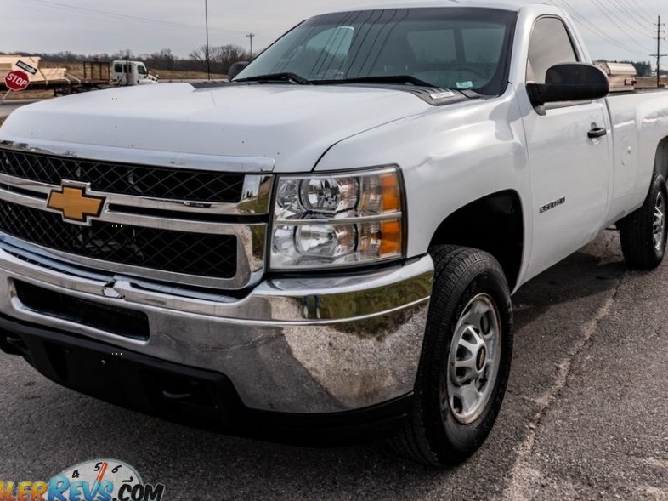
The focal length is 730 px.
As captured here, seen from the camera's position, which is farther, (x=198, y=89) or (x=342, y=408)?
(x=198, y=89)

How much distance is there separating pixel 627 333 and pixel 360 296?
278 centimetres

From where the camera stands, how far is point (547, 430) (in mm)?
3262

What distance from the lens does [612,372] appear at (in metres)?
3.89

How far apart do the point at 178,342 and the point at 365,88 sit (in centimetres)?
147

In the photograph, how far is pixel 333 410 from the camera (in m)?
2.42

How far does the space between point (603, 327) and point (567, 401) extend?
4.02 feet

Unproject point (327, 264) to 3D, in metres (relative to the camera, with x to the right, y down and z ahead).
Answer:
(-0.02, 0.04, 2.38)

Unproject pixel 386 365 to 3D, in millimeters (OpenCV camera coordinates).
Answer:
(173, 380, 2436)

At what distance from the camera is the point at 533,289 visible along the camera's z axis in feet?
18.0

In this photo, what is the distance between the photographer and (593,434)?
322 cm

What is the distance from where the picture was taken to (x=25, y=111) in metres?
3.13

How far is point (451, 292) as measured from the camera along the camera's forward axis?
8.74 ft

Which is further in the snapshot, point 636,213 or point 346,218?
point 636,213

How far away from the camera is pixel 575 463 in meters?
2.98

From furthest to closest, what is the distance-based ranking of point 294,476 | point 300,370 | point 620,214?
1. point 620,214
2. point 294,476
3. point 300,370

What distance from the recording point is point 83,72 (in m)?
43.4

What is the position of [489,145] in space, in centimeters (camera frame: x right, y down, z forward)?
(65, -44, 304)

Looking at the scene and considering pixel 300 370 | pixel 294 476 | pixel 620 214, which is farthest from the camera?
pixel 620 214

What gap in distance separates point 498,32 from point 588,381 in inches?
74.2

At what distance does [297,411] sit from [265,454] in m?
0.80

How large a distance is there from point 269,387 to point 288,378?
0.23 feet
